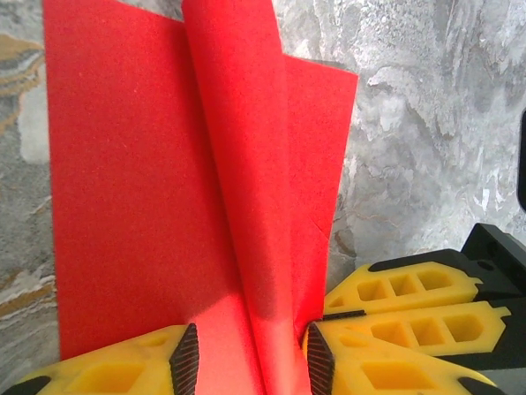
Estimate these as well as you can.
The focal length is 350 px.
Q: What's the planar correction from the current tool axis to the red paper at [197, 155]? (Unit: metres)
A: 0.014 metres left, then 0.048 metres up
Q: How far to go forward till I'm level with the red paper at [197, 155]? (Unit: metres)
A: 0.012 metres
